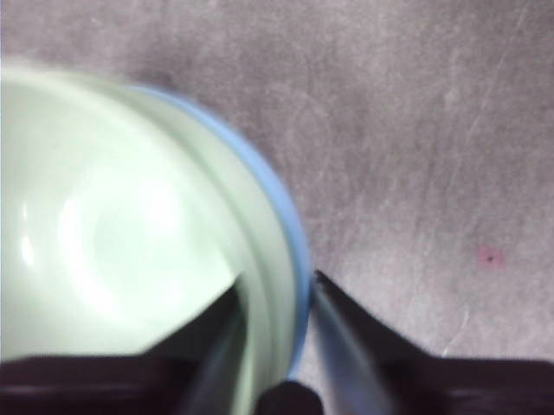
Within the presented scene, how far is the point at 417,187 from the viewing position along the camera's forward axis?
6.64 inches

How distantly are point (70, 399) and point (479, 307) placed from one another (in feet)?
0.514

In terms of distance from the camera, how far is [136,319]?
6.29 inches

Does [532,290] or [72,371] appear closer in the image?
[72,371]

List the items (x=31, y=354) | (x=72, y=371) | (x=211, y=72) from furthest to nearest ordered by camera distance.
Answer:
1. (x=211, y=72)
2. (x=31, y=354)
3. (x=72, y=371)

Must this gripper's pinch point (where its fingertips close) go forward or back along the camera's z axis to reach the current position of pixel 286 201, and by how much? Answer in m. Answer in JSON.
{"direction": "forward", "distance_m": 0.048}

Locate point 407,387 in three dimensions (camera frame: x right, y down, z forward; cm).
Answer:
(2.0, 2.9, 6.3)

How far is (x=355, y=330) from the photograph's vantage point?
9.1 centimetres

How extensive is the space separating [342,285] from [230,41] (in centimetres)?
12.7

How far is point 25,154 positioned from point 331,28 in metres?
0.135

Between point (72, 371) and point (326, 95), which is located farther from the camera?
point (326, 95)

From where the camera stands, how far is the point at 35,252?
15.5 centimetres

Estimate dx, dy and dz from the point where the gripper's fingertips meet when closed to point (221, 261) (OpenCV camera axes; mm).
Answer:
(-24, -4, 17)

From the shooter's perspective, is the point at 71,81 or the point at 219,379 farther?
the point at 71,81

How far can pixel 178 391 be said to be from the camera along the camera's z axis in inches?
2.52

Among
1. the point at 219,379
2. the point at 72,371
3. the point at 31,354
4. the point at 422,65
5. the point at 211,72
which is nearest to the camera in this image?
the point at 72,371

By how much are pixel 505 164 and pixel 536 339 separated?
72mm

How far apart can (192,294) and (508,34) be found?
0.545 ft

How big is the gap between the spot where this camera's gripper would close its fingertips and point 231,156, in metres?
0.048

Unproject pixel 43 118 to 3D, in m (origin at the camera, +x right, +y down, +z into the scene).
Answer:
(-0.085, -0.031, 0.138)

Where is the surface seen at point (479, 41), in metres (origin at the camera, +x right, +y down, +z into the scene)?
(0.081, -0.068, 0.162)

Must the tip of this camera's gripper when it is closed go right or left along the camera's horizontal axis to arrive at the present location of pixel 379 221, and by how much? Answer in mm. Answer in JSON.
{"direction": "right", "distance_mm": 42}

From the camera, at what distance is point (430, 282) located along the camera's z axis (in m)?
0.168

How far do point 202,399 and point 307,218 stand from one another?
0.110 m

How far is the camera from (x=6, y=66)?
21.9 cm

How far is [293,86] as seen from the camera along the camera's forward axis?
0.181m

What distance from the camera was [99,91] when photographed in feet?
0.449
